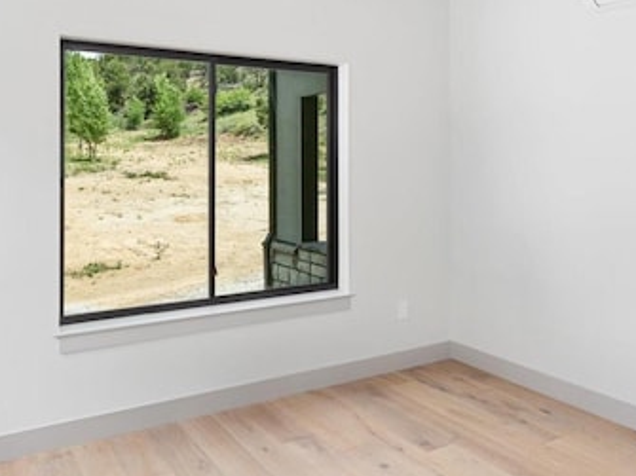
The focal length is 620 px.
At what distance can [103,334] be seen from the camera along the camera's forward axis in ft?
9.39

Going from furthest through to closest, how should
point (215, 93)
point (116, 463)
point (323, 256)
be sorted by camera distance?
point (323, 256) → point (215, 93) → point (116, 463)

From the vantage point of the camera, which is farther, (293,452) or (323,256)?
(323,256)

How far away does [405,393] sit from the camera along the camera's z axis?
361 cm

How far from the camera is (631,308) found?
3.25 m

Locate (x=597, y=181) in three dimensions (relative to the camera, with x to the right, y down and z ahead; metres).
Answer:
(1.42, -0.30, 3.32)

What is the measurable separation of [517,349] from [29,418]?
105 inches

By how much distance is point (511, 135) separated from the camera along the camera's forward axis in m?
3.72

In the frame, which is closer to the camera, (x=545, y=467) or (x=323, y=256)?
(x=545, y=467)

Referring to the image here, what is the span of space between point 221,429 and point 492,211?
203cm

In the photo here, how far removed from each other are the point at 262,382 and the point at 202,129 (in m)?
1.39

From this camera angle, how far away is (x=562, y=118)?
345 centimetres

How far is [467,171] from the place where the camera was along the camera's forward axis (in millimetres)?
3998

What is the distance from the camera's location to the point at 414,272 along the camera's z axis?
4008 mm

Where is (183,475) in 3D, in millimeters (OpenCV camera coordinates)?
(-564, 973, 2635)

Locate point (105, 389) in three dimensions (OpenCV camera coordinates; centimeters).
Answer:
(-100, 70, 291)

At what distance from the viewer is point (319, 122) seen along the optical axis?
3.73 meters

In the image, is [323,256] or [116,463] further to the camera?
[323,256]

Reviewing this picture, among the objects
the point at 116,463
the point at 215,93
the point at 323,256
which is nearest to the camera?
the point at 116,463

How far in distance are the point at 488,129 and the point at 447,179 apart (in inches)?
17.0

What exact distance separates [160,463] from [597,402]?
2.20m

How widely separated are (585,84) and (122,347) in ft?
8.84

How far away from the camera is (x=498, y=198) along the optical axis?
3833mm
